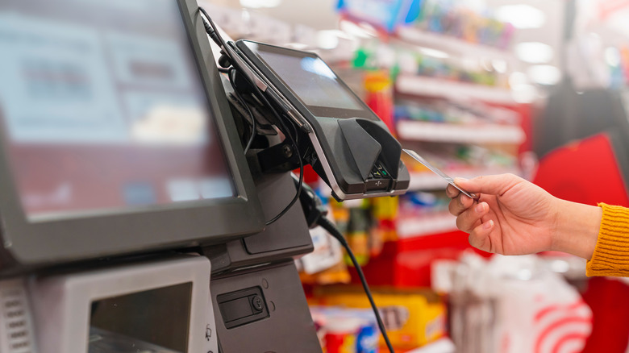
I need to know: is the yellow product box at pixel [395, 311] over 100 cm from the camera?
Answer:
yes
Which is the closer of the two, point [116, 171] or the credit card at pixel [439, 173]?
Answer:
point [116, 171]
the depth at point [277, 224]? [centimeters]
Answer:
83.5
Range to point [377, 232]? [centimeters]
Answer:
186.5
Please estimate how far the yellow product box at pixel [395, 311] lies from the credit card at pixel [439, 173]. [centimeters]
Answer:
98.8
